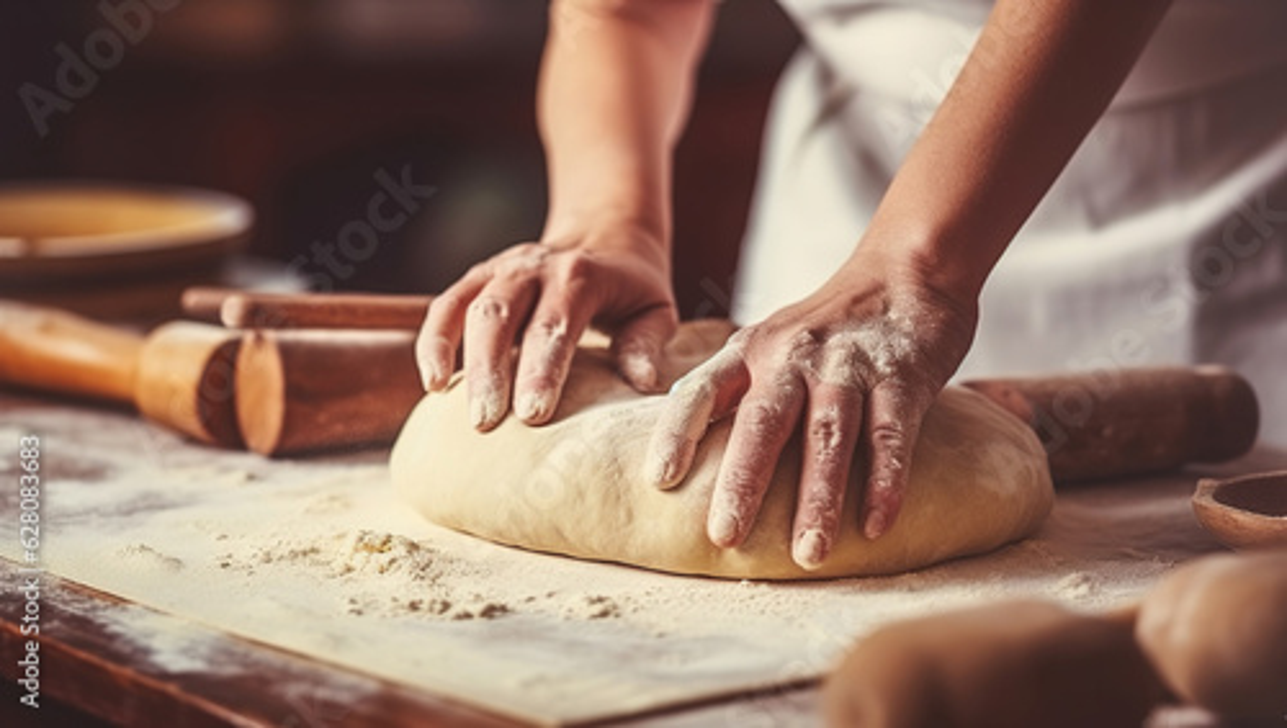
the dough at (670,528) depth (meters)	1.00
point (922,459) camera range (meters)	1.02
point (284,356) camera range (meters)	1.20
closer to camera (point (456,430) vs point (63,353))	point (456,430)
